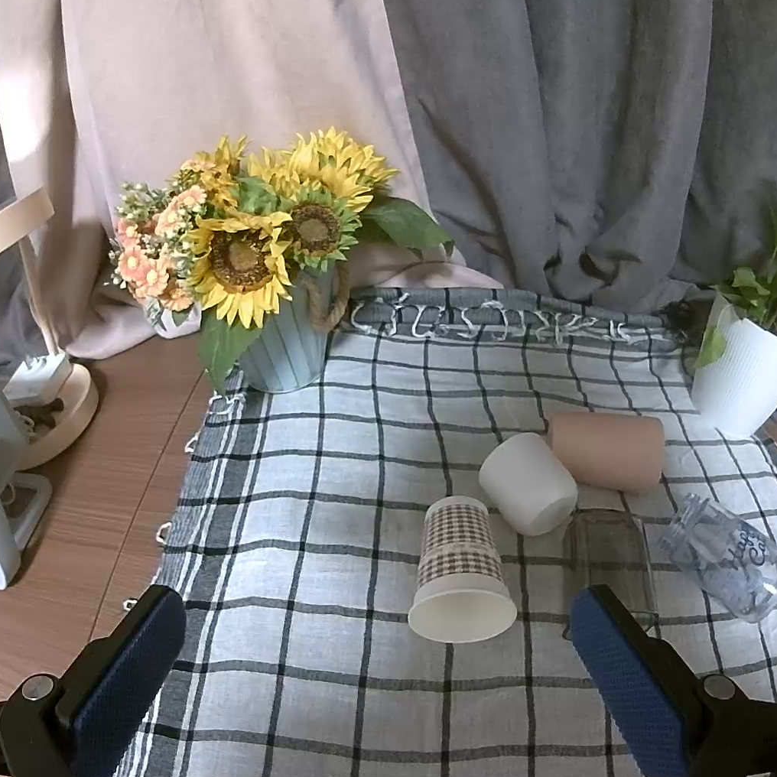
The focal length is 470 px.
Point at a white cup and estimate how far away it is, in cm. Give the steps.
Pixel: (529, 486)
Endpoints: (498, 445), (560, 525)
Apparent size = sqrt((560 - 498)^2 + (525 - 445)^2) = 101 px
Actual size ≈ 8.3 cm
Depth = focal length * actual size / apparent size = 470 * 8.3 / 101 = 38.6 cm
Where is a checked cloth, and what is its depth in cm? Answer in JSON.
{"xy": [313, 745], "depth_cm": 27.2}
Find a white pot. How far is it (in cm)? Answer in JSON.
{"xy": [737, 393], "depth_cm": 41.9}
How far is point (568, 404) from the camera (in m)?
0.491
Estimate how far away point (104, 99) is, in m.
0.341
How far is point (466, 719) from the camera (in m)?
0.282
